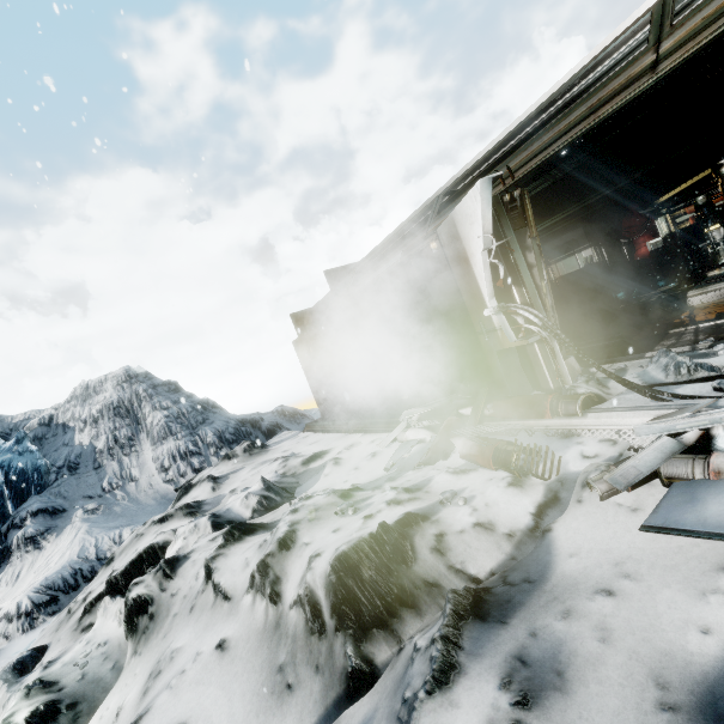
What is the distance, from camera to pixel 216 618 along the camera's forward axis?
3767mm

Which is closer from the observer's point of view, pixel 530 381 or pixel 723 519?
pixel 723 519

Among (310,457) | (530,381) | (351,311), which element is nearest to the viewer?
(530,381)

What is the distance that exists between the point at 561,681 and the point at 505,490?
5.82 ft

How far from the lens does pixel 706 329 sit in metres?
6.91

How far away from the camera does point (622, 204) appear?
11220mm

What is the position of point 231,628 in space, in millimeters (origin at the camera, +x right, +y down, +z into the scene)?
(-1181, 2415, 3480)

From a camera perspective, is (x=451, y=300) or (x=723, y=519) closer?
(x=723, y=519)

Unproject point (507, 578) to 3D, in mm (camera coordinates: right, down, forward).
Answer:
(1035, 1533, 2722)

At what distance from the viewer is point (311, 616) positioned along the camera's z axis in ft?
9.41

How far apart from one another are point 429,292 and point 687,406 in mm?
3946

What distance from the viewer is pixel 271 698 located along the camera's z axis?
107 inches

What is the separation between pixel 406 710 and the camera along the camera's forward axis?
191 cm

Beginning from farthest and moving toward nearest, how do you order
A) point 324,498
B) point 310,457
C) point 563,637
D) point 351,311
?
1. point 351,311
2. point 310,457
3. point 324,498
4. point 563,637

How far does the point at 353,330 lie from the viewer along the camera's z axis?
8.95 meters

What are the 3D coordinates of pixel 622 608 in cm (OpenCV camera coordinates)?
(143, 135, 210)

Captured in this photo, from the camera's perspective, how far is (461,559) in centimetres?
304

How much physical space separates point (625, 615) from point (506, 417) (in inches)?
118

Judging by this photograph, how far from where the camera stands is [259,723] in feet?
8.63

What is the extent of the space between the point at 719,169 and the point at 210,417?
53.0 ft

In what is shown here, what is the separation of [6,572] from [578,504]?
42.6ft

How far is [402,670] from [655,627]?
140 cm

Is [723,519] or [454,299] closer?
[723,519]
